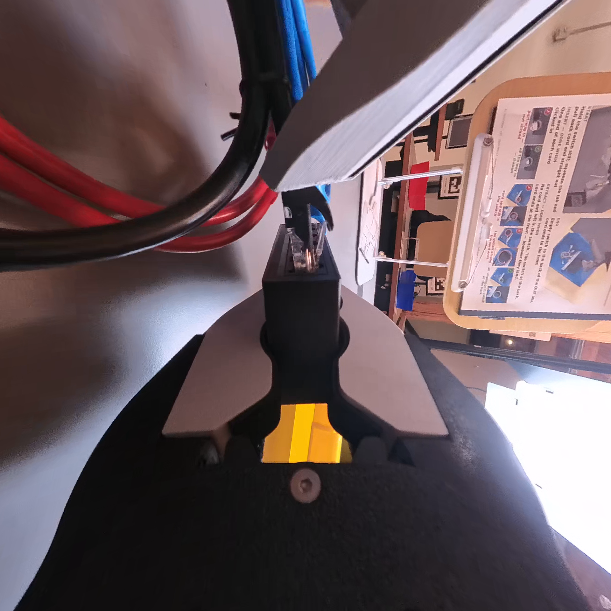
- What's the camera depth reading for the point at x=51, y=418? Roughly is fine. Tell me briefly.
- 8 centimeters from the camera.
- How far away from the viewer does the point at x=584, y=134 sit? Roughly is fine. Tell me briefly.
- About 33 centimeters from the camera.
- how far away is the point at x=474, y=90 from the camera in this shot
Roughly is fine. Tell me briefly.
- Somewhere near 352 centimeters.
